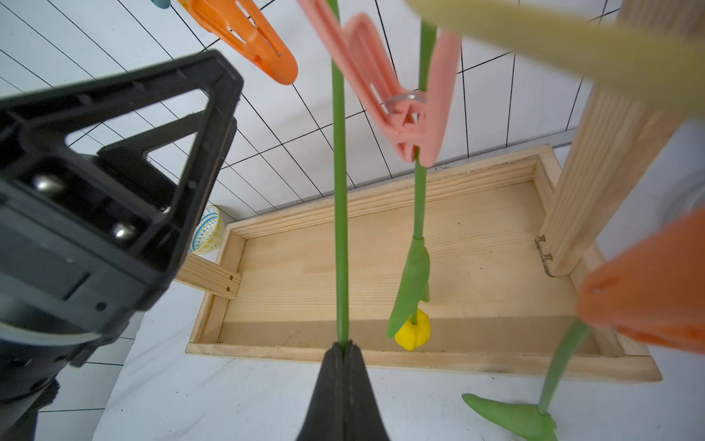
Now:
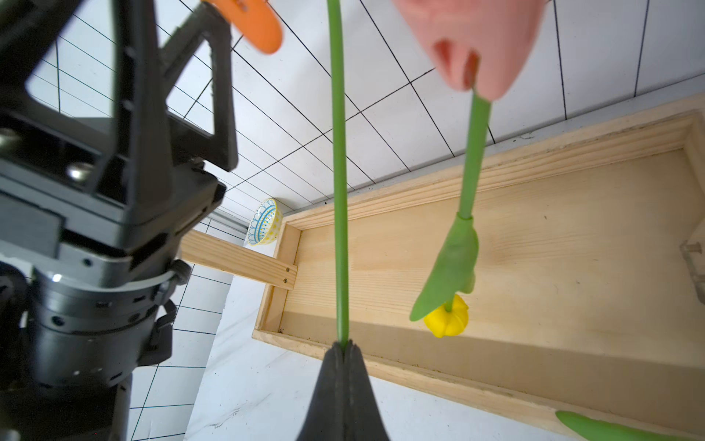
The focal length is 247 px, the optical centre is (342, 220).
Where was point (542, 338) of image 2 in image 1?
[460, 311]
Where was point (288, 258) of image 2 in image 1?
[231, 266]
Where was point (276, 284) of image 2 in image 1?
[219, 293]
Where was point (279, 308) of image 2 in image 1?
[219, 318]
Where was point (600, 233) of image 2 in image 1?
[492, 233]
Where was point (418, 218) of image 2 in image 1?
[364, 225]
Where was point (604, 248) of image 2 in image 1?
[494, 243]
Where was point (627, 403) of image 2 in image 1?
[512, 346]
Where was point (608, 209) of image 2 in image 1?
[496, 217]
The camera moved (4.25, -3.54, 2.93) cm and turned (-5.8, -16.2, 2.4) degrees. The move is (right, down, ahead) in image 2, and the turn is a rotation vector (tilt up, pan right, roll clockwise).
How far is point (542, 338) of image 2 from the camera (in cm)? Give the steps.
In image 1: (460, 311)
Lens distortion: small, but non-square pixels can throw off triangulation
Depth by eye ≈ 23.1 cm
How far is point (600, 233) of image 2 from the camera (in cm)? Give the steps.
In image 1: (492, 233)
Lens distortion: small
Corrected for the turn = (492, 233) rotated by (5.8, 16.2, -2.4) degrees = (612, 198)
Disparity in y = 198 − 233 = -35 px
Pixels from centre = 198 − 220 = -22 px
Depth = (focal length × move down − pixels from centre × move ahead) ÷ disparity = (247 × (-3.54) − (-22) × 2.93) ÷ (-35) = (-874.38 − (-64.46)) ÷ (-35) = -809.92 ÷ (-35) = 23.1 cm
